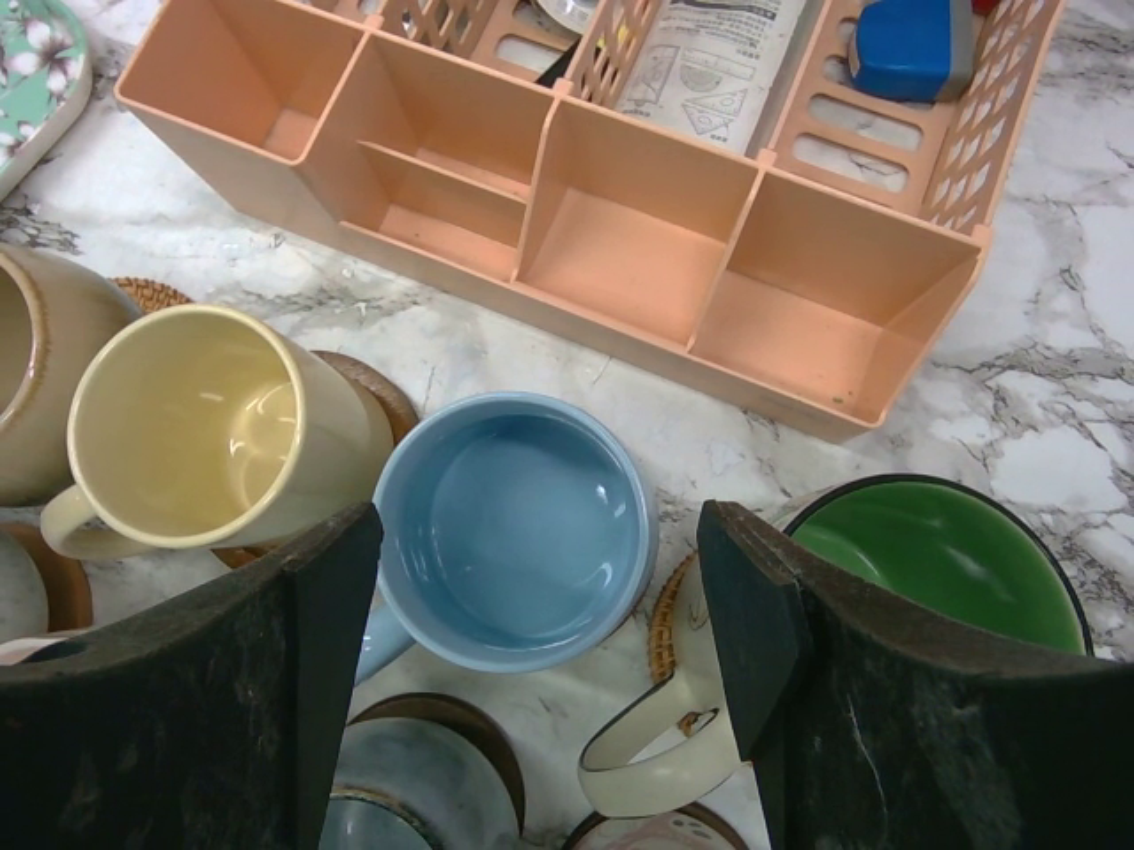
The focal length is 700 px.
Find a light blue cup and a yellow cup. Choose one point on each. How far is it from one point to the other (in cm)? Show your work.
Light blue cup: pixel (514, 503), depth ≈ 30.6 cm
Yellow cup: pixel (215, 434), depth ≈ 29.7 cm
Difference across the image ≈ 13.1 cm
Depth difference = 30.6 - 29.7 = 0.9 cm
Distance = sqrt(difference across the image^2 + depth difference^2) = sqrt(13.1^2 + 0.9^2) = 13.1 cm
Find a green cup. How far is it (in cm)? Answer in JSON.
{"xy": [927, 539], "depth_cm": 23.8}
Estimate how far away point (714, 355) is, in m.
0.325
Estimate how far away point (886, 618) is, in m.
0.082
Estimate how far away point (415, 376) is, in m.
0.332
